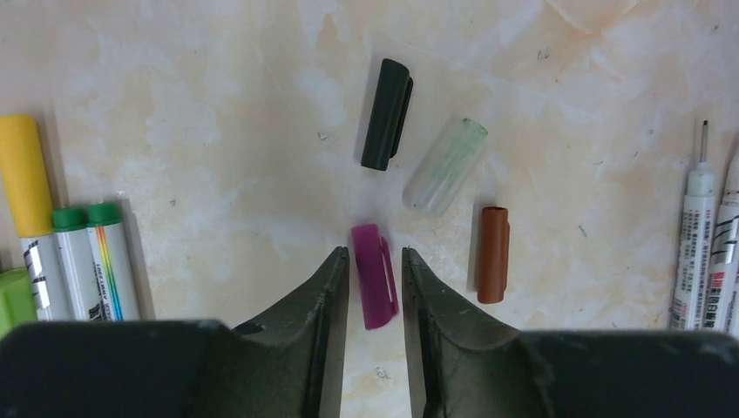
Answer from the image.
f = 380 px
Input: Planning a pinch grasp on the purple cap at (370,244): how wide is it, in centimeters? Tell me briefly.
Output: I'd put it at 1.4 cm.
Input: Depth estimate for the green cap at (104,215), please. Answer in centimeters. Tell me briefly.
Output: Approximately 13.7 cm.
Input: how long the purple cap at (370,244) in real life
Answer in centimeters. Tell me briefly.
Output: That's around 4.1 cm.
